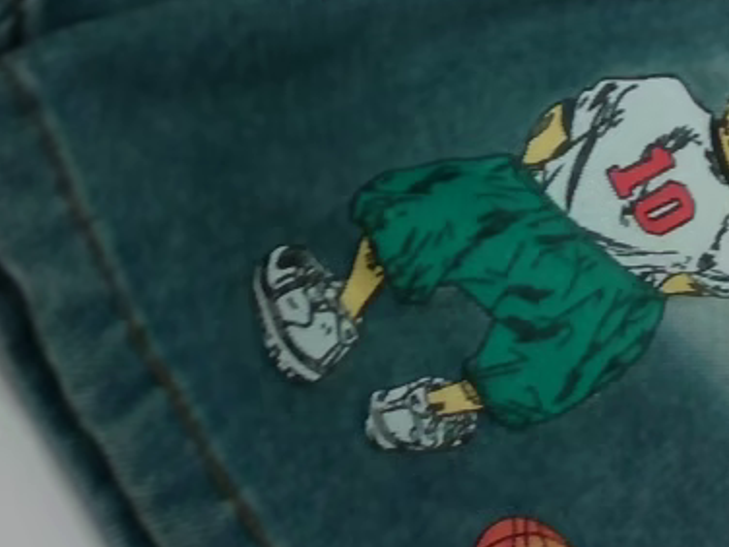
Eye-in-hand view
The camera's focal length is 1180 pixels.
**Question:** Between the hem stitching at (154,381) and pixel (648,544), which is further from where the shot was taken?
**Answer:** pixel (648,544)

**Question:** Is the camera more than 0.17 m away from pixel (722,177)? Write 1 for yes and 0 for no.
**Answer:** 1

